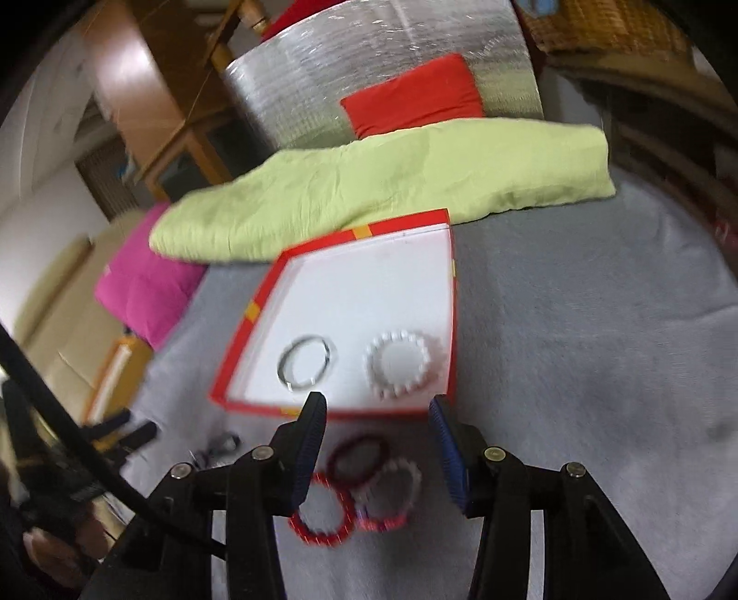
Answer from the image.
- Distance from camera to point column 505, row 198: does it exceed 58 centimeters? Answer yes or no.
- no
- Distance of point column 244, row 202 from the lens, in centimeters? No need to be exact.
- 50 centimeters
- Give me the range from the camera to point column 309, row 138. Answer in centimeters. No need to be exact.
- 85 centimeters
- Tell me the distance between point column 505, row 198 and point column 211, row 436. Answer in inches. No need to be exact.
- 19 inches
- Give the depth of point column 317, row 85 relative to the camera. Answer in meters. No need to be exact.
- 0.67 meters
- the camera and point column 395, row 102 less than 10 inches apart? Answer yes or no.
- no
